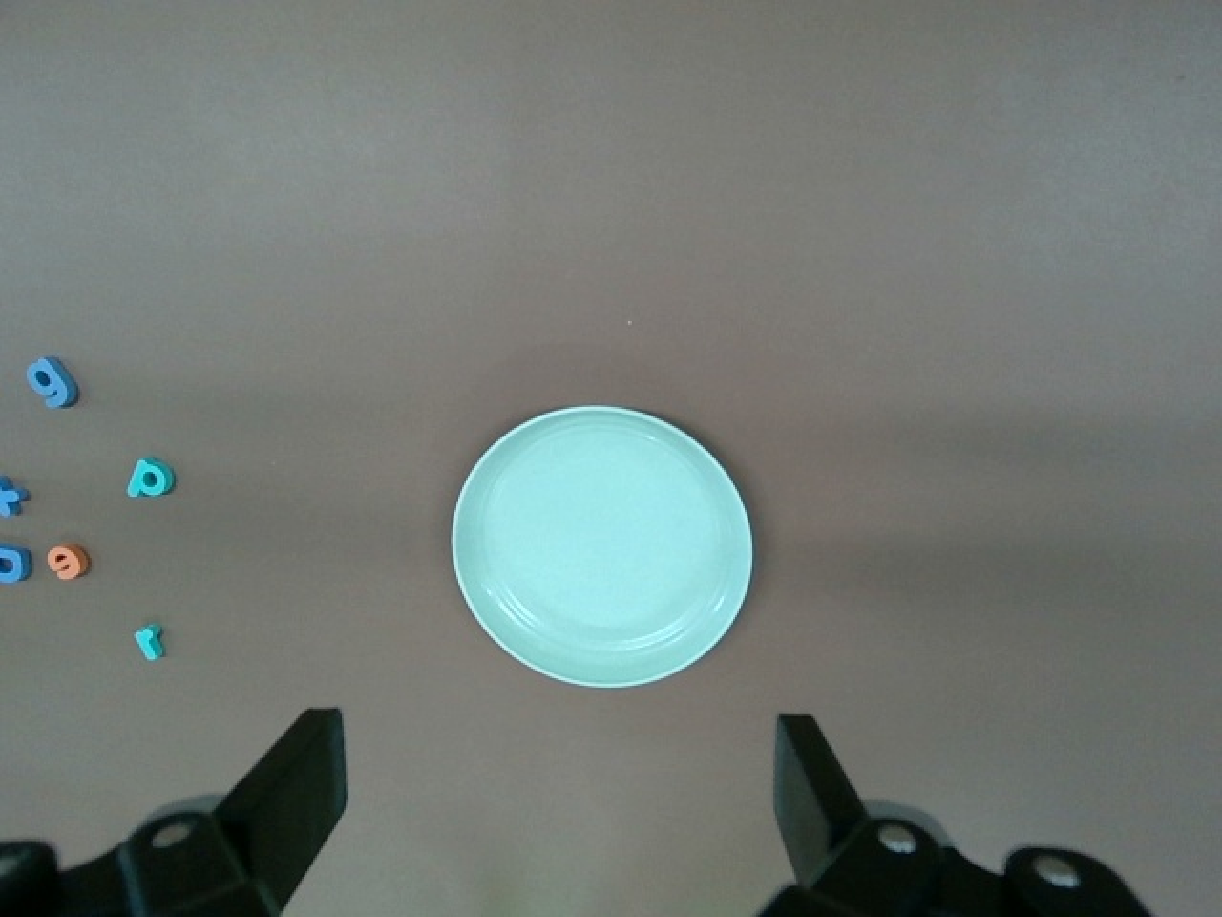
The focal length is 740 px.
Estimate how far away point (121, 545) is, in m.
0.55
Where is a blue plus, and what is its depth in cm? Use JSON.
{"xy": [10, 495], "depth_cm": 54.0}
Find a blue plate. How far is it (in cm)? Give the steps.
Location: (604, 530)
Edges: (453, 547), (751, 547)
Apparent size = 751 - 453 = 298 px
Real size ≈ 19.7 cm
Distance = focal length * real size / apparent size = 740 * 19.7 / 298 = 48.9 cm
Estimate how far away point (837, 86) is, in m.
0.42
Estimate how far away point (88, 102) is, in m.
0.47
